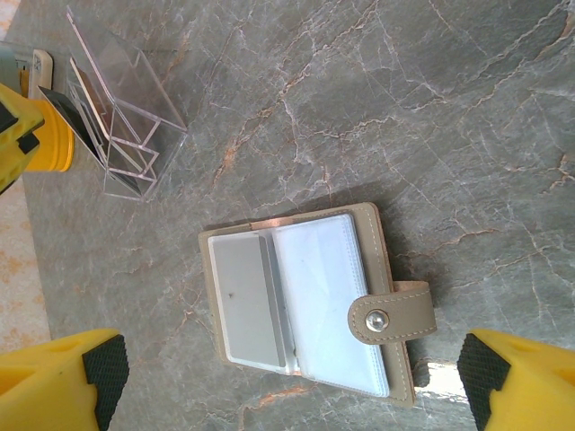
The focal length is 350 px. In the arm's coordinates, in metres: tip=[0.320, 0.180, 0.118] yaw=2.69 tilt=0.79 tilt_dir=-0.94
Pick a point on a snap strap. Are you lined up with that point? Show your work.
Snap strap: pixel (390, 315)
Where the gripper would land, going straight down: (432, 267)
Gap right in the image ≈ -0.006 m
Gap up in the image ≈ -0.016 m
Image right, in the arm's axes = (cos(yaw), sin(yaw)) = (cos(2.69), sin(2.69)) = (-0.900, 0.436)
Image up, in the arm's axes = (-sin(yaw), cos(yaw)) = (-0.436, -0.900)
Move = gap right × image right + gap up × image up = -0.006 × (-0.900, 0.436) + (-0.016) × (-0.436, -0.900) = (0.012, 0.012) m
Target = tip + move = (0.320, 0.180) + (0.012, 0.012) = (0.332, 0.192) m
Distance to move = √(0.012² + 0.012²) = 0.017 m
Lined up (within 0.02 m)? 0.017 < 0.02, so yes
